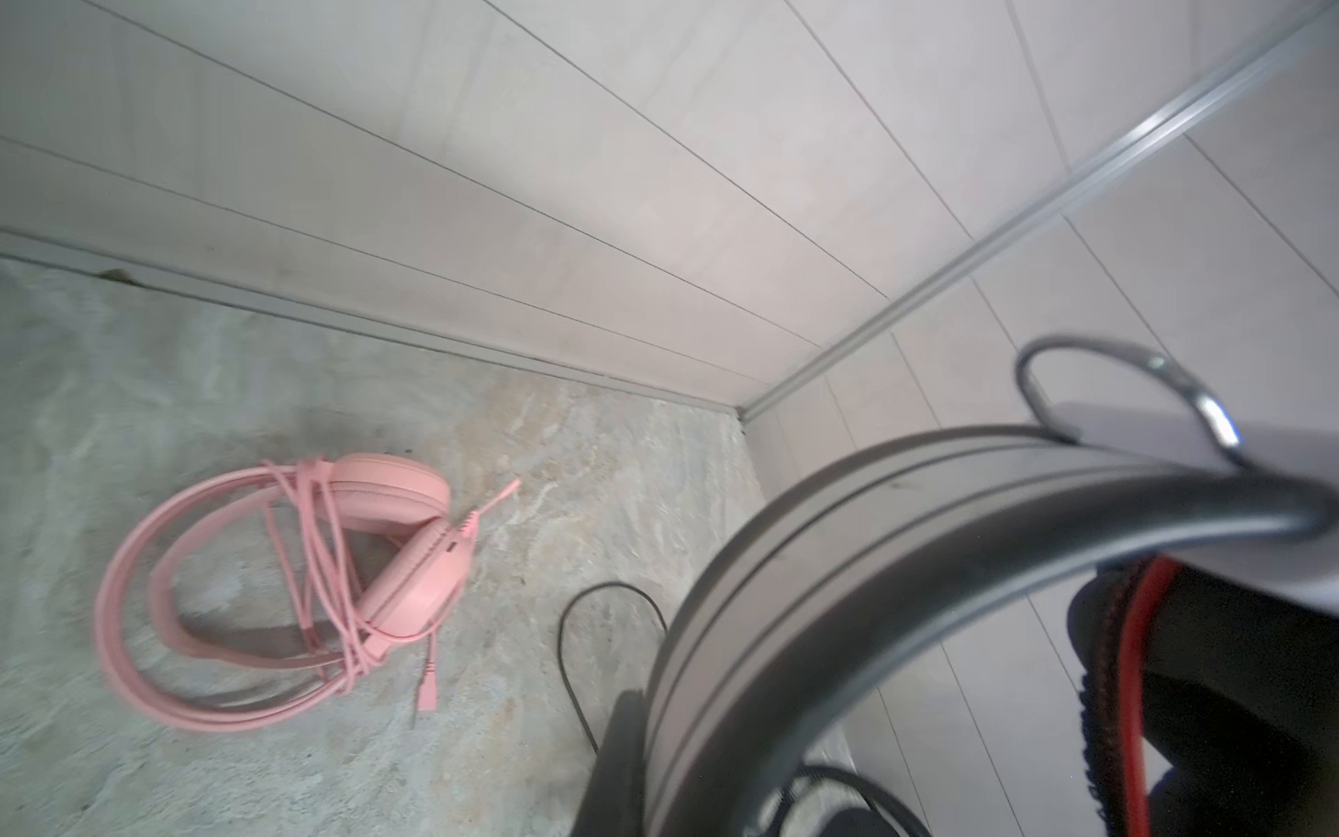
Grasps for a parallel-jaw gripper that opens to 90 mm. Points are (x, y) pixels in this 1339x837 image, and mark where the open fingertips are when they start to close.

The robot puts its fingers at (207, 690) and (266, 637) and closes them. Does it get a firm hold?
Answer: Yes

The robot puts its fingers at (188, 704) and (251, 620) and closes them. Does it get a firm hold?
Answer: Yes

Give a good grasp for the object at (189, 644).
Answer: [[207, 685], [238, 637]]

